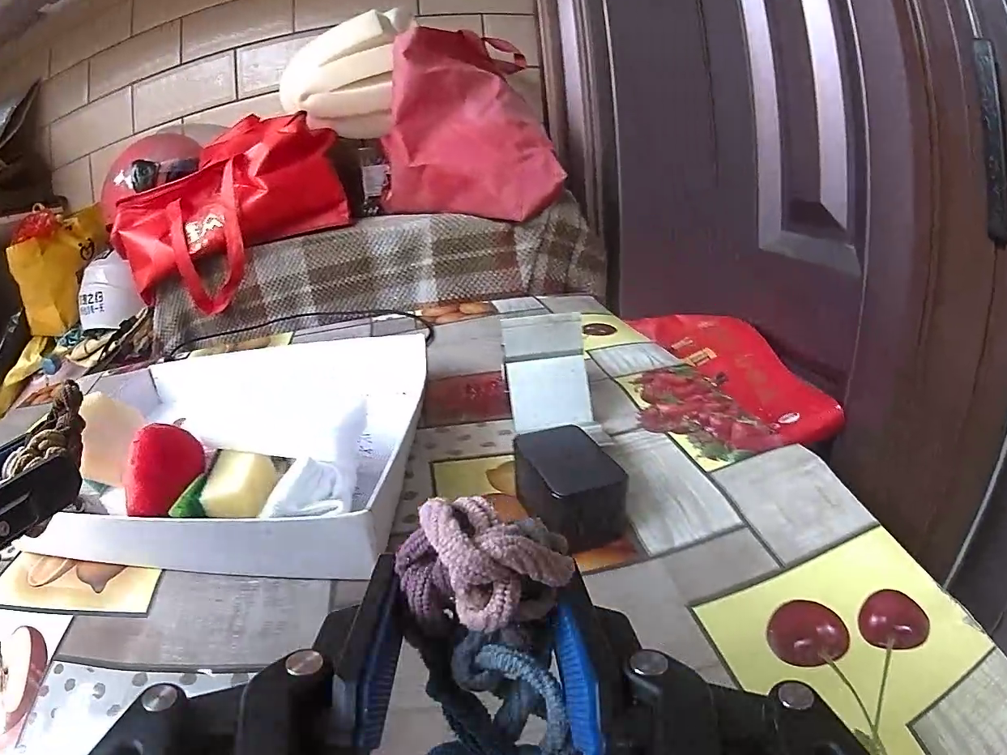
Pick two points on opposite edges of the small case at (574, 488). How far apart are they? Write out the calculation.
Real size ≈ 7.0 cm
Endpoints: (519, 435), (621, 534)
Size in the image = sqrt((621 - 519)^2 + (534 - 435)^2) = 142 px
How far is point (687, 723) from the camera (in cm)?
6.0
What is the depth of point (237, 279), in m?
0.593
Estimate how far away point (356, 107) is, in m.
0.623
